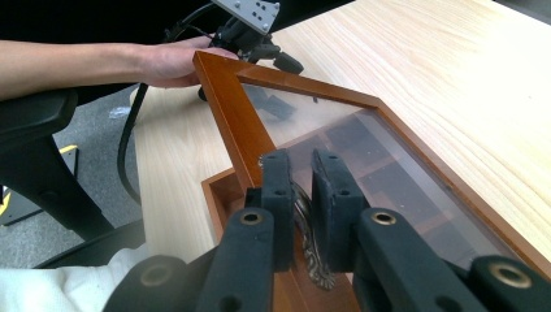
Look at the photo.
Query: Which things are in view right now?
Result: A wooden box with a clear-paneled lid, a metal handle, a light wood table, a person's arm, black equipment with a cable, a dark armrest, white fabric and my gripper.
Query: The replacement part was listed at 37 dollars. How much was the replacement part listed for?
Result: 37 dollars
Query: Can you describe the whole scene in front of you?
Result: A reddish-brown wooden box with a clear-paneled lid sits on a light wood table, and my dark gripper is at the ornate metal handle on its lid. A person's arm reaches in from the left, with the hand near some black equipment. A dark armrest and grey carpet are visible beside the table.
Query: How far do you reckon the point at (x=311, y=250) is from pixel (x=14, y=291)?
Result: The segment joining the point at (x=311, y=250) and pixel (x=14, y=291) has a length of 40.8 centimetres.
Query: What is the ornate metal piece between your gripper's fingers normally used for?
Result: Pulling something open
